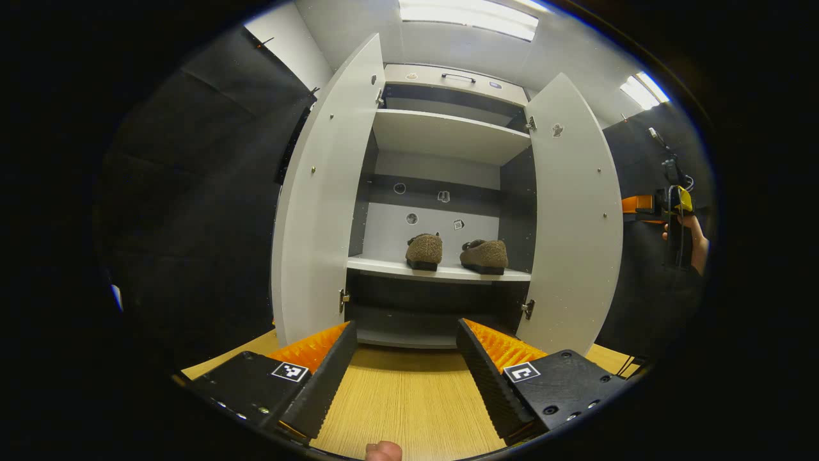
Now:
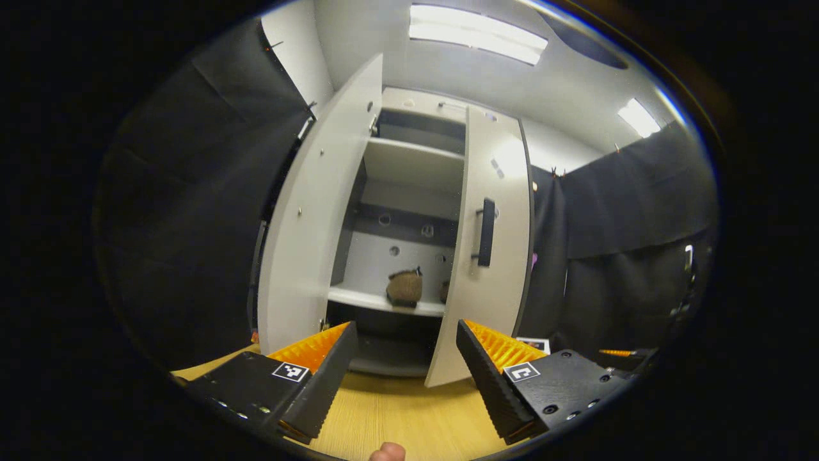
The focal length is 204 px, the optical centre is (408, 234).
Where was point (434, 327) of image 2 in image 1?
[456, 295]
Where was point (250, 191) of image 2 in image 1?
[264, 176]
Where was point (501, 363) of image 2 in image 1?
on the gripper
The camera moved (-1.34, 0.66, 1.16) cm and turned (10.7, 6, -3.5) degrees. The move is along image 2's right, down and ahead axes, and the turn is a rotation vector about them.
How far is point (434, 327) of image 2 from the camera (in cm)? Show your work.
In image 1: (456, 295)
Lens distortion: too large to triangulate
Depth ≈ 60.9 cm
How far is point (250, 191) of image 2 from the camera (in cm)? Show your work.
In image 1: (264, 176)
Lens distortion: too large to triangulate
Depth ≈ 59.9 cm
